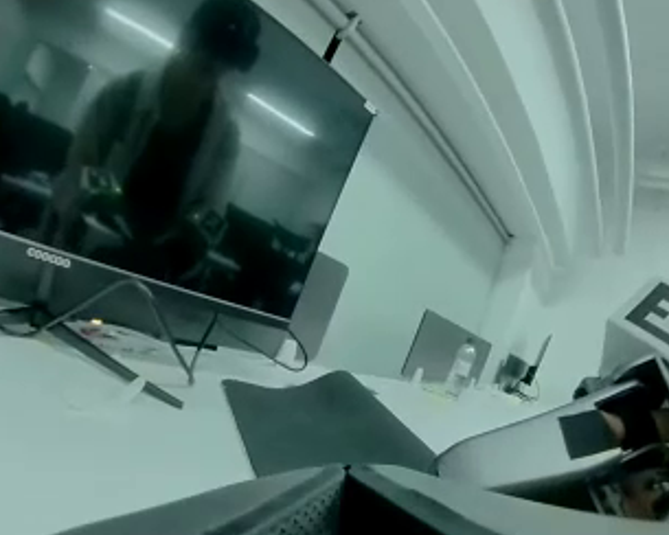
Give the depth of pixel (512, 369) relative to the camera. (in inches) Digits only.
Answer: 76.8
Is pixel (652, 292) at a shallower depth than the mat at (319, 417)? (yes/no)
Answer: yes
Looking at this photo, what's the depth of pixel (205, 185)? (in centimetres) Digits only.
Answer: 36.0
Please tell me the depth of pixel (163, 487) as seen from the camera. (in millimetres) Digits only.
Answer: 189
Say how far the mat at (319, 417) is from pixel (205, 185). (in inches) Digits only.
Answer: 12.9
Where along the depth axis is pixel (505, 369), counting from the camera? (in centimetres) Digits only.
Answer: 189.8
